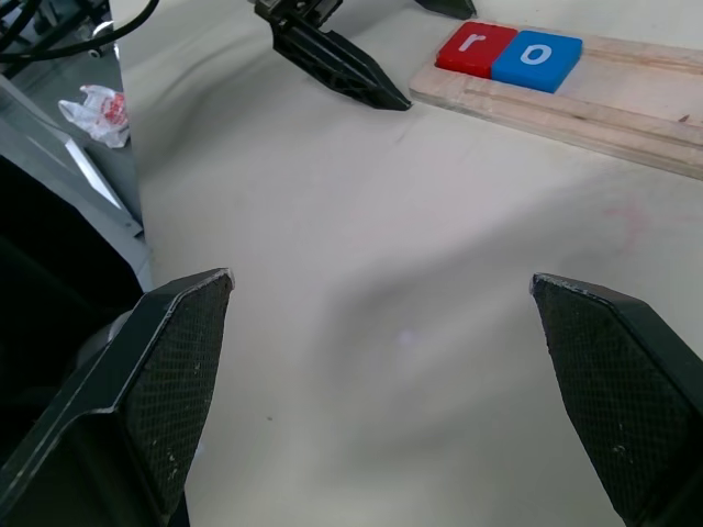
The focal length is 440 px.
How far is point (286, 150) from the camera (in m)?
0.227
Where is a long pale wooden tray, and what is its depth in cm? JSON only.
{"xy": [628, 103], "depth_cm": 17.2}
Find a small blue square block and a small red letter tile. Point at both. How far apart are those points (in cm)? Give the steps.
Small blue square block: pixel (538, 59), depth ≈ 19.3 cm
Small red letter tile: pixel (477, 44), depth ≈ 21.1 cm
Difference in the image plane ≈ 2.7 cm
Depth difference = 21.1 − 19.3 = 1.8 cm
Total distance = √(difference in the image plane² + depth difference²) = √(2.7² + 1.8²) = 3.2 cm
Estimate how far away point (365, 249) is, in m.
0.180
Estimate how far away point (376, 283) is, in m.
0.169
